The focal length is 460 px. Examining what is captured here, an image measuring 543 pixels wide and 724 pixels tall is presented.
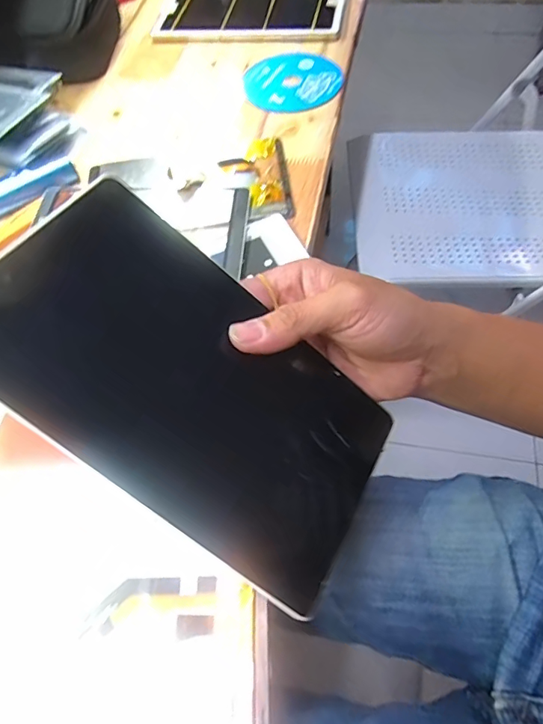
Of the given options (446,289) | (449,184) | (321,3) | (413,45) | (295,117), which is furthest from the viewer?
(413,45)

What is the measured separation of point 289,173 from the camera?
17.95 inches

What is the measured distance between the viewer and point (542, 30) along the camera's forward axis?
1.573 metres

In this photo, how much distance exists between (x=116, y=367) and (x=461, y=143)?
886 mm

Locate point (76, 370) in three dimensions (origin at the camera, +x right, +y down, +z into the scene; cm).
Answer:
(-8.5, 0.4, 20.3)

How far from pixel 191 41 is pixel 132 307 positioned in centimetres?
52.4

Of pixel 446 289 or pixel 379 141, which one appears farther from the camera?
pixel 379 141

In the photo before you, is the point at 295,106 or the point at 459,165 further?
the point at 459,165

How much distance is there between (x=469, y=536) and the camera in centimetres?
39.4

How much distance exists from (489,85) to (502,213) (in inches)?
48.09

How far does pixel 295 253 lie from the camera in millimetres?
398

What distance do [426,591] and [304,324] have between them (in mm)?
287

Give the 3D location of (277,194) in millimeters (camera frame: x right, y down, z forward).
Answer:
(5, -157, 436)

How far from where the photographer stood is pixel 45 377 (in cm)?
19.5

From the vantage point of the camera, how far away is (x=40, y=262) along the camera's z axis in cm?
20.5

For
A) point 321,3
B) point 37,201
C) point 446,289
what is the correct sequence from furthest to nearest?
point 446,289, point 321,3, point 37,201

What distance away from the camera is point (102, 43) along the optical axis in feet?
1.834

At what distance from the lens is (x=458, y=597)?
0.387 m

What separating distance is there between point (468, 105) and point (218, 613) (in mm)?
2006

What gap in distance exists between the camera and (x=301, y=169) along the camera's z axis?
459 mm

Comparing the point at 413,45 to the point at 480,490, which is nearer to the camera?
the point at 480,490

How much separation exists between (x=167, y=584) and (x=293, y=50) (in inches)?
22.93

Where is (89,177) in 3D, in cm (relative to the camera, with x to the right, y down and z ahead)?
(-18.7, -18.9, 47.6)
